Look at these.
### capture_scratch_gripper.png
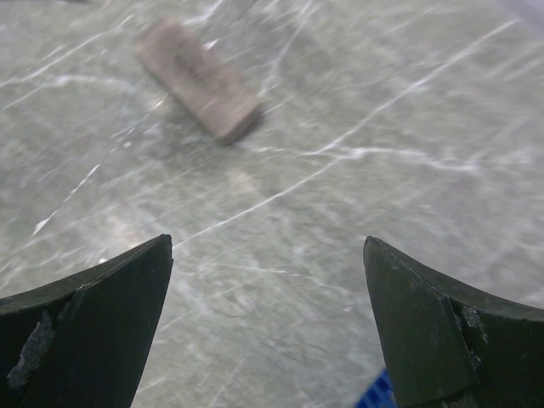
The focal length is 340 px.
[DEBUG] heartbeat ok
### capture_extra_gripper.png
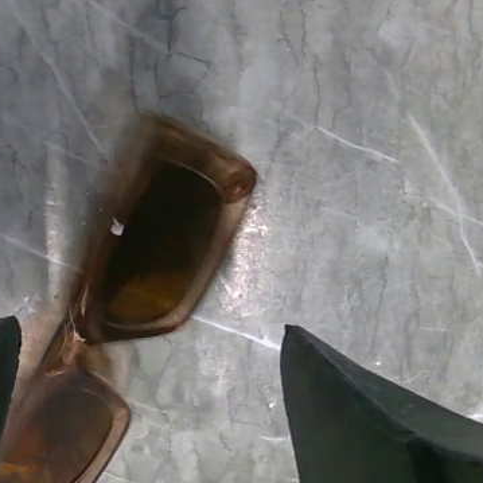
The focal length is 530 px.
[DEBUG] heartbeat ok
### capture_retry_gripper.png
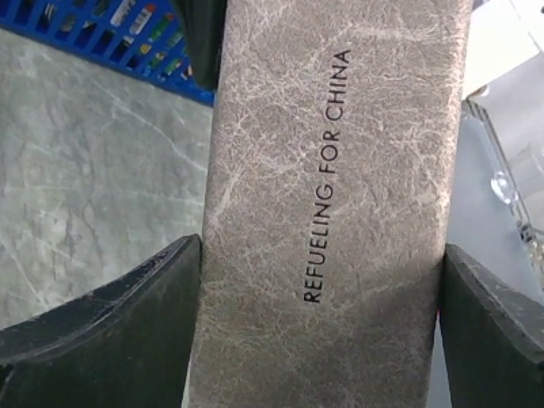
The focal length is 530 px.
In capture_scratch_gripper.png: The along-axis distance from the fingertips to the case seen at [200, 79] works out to 0.273m.
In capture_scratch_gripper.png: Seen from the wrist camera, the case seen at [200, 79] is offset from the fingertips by 0.087m to the left.
